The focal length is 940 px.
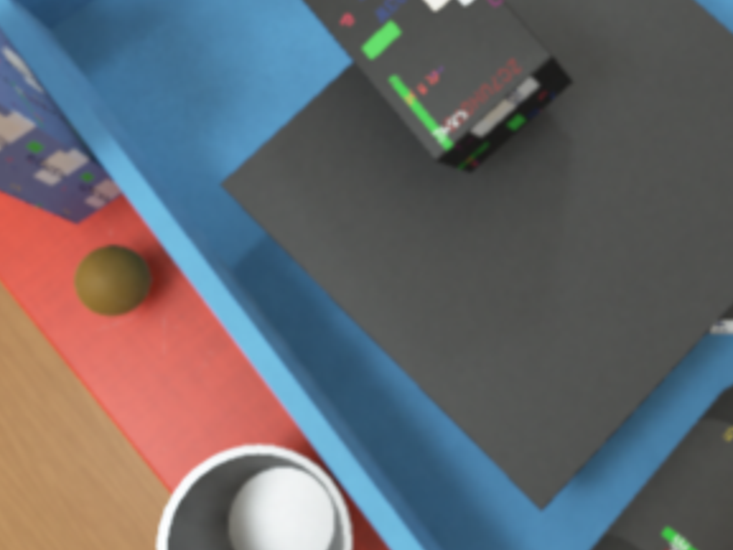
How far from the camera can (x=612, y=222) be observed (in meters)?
0.481

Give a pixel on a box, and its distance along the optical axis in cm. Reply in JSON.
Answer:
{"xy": [426, 29], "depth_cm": 42.8}

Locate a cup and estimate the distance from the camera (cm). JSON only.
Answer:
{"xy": [255, 546], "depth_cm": 53.6}

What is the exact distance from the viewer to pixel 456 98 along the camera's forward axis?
42.4cm

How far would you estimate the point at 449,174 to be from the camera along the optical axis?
49.4cm

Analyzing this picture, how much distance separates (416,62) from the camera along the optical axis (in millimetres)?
430

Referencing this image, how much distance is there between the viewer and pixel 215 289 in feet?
1.580

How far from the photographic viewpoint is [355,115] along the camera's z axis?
0.504 metres

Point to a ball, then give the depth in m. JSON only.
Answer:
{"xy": [113, 281], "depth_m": 0.524}

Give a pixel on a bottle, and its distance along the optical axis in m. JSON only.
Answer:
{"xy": [711, 510], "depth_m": 0.410}
